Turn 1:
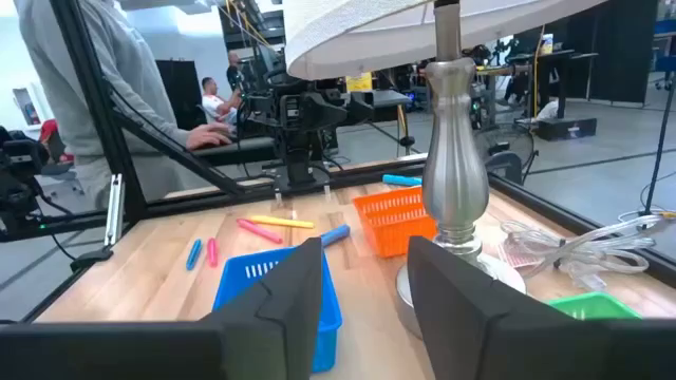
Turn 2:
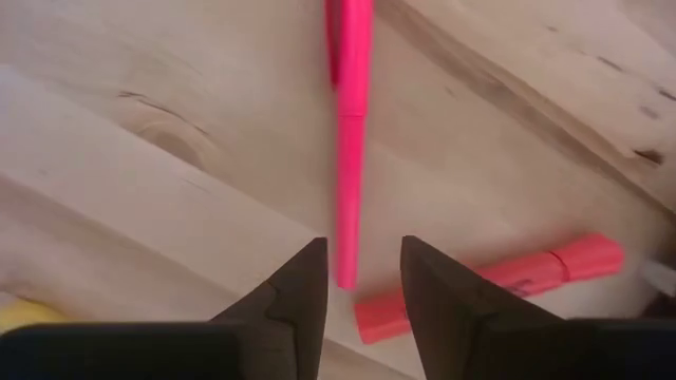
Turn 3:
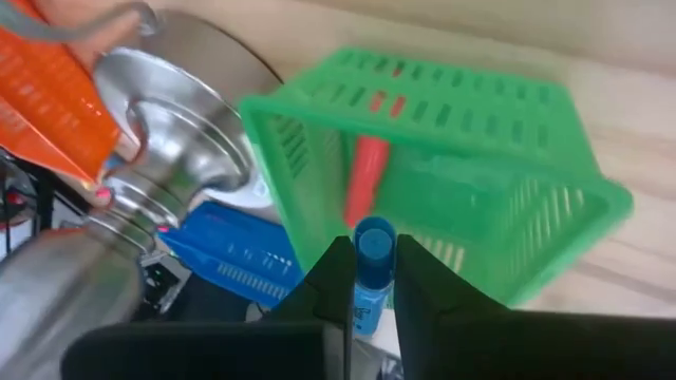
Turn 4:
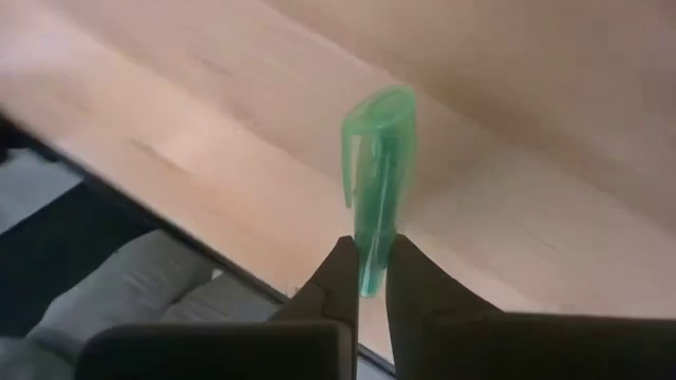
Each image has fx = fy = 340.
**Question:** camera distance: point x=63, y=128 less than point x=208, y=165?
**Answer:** no

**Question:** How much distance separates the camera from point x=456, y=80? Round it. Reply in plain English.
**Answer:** The camera is 3 inches from point x=456, y=80.

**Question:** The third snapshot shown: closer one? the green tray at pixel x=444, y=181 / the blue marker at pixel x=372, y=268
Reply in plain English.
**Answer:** The blue marker is closest.

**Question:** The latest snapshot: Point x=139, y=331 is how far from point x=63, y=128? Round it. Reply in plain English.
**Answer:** Around 8 inches, point to point.

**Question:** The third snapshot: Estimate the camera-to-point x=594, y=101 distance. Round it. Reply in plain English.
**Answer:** Maybe 5 inches.

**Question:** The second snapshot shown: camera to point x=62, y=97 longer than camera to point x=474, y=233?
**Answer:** no

